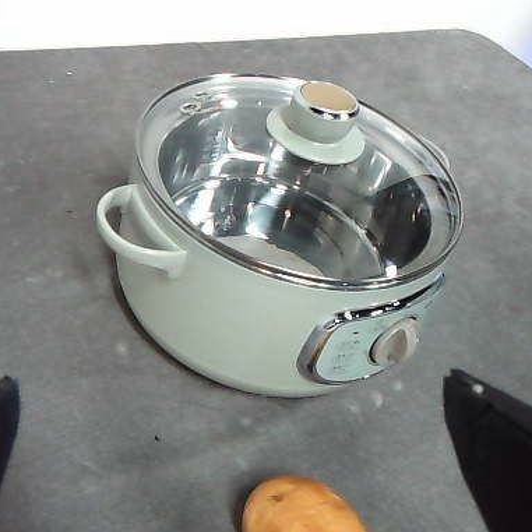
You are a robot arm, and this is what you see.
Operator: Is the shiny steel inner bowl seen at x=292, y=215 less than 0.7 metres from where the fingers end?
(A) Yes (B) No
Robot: (A) Yes
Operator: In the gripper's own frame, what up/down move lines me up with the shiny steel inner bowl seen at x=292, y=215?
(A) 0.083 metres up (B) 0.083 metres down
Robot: (B) 0.083 metres down
